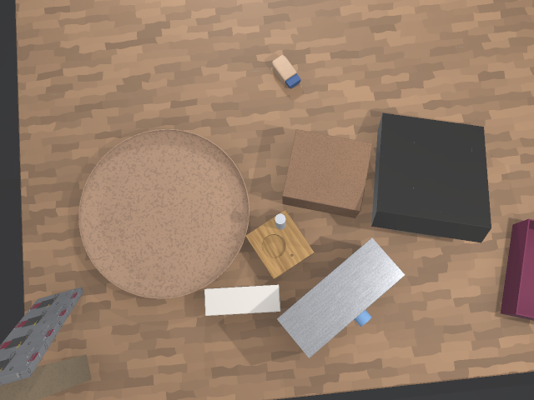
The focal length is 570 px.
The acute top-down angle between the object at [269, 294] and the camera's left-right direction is 3 deg.
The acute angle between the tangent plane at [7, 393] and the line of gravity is 90 deg.
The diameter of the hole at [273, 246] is 3.6 cm.
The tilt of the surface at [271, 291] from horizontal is 0 deg.
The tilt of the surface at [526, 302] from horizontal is 0 deg.
